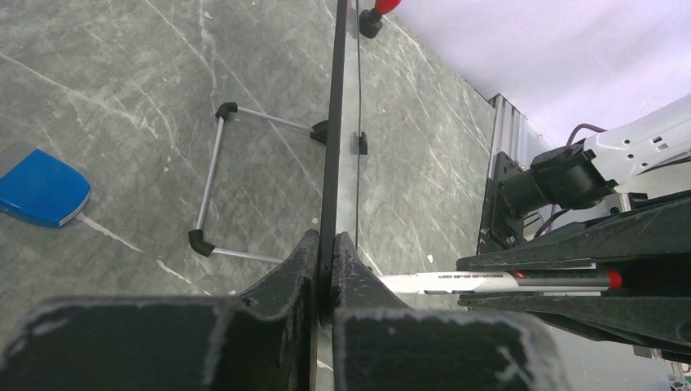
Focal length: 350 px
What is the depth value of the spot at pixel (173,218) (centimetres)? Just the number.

28.7

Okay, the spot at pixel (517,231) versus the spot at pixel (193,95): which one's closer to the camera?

spot at pixel (193,95)

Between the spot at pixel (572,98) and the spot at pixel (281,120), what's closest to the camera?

spot at pixel (281,120)

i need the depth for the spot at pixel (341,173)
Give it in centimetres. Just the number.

15.0

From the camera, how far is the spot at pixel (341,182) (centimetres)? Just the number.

14.9

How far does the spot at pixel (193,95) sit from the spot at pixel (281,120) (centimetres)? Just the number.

9.2

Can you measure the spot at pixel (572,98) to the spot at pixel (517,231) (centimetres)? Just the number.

36.4

